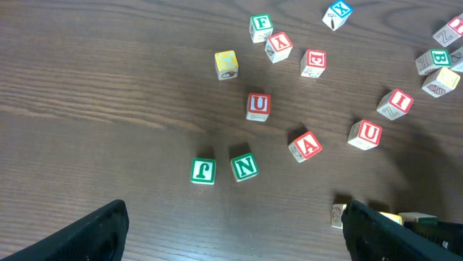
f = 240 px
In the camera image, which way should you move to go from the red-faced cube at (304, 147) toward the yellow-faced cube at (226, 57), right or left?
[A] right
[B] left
B
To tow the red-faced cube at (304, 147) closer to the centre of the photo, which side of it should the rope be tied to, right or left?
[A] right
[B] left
B
